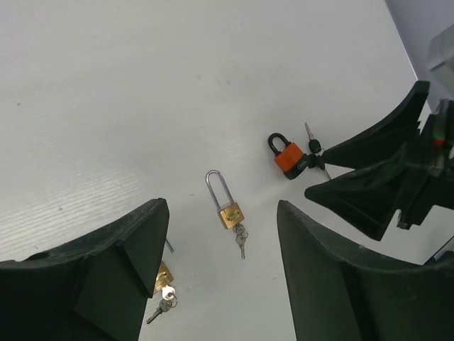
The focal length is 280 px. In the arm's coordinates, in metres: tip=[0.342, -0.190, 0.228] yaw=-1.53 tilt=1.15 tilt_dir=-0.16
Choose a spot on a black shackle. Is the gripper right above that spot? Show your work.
Black shackle: at (273, 135)
Where the gripper would land: (157, 220)
Gap right in the picture: about 0.166 m
Gap up in the picture: about 0.134 m
Picture right, in the arm's axes = (cos(yaw), sin(yaw)) = (cos(-1.53), sin(-1.53)) = (0.041, -0.999)
Picture up, in the arm's axes = (-sin(yaw), cos(yaw)) = (0.999, 0.041)
Move = gap right * picture right + gap up * picture up = 0.166 * (0.041, -0.999) + 0.134 * (0.999, 0.041) = (0.141, -0.160) m
Goal = tip + move = (0.342, -0.190) + (0.141, -0.160) = (0.483, -0.350) m
Length of the move = sqrt(0.141^2 + (-0.160)^2) = 0.213 m
Lined up (within 0.02 m)? 0.213 >= 0.02, so no
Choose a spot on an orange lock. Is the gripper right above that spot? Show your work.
Orange lock: at (291, 160)
Where the gripper would land: (157, 220)
Gap right in the picture: about 0.189 m
Gap up in the picture: about 0.095 m
Picture right, in the arm's axes = (cos(yaw), sin(yaw)) = (cos(-1.53), sin(-1.53)) = (0.041, -0.999)
Picture up, in the arm's axes = (-sin(yaw), cos(yaw)) = (0.999, 0.041)
Move = gap right * picture right + gap up * picture up = 0.189 * (0.041, -0.999) + 0.095 * (0.999, 0.041) = (0.103, -0.185) m
Goal = tip + move = (0.342, -0.190) + (0.103, -0.185) = (0.445, -0.375) m
Length of the move = sqrt(0.103^2 + (-0.185)^2) = 0.212 m
Lined up (within 0.02 m)? 0.212 >= 0.02, so no
